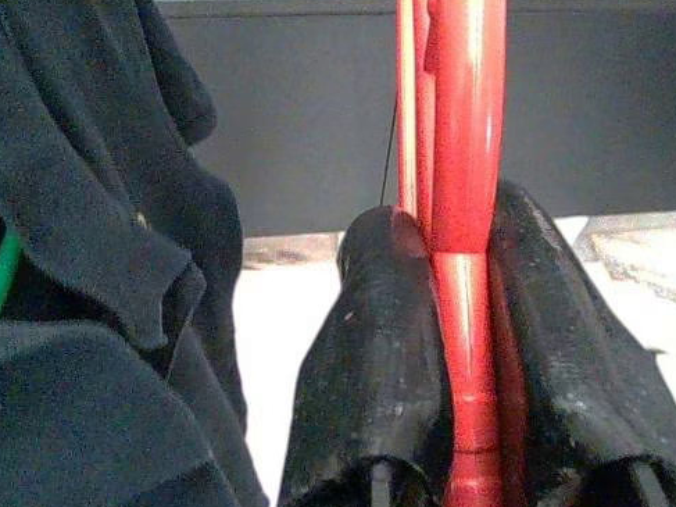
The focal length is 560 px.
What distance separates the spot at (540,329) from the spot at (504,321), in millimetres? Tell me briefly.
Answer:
6 millimetres
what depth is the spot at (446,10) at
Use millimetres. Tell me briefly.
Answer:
69 millimetres from the camera.
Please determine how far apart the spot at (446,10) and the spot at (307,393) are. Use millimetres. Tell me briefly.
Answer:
Looks like 50 millimetres.
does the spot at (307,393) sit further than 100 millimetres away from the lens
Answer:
No
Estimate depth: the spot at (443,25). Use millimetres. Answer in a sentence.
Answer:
It's about 69 millimetres away.
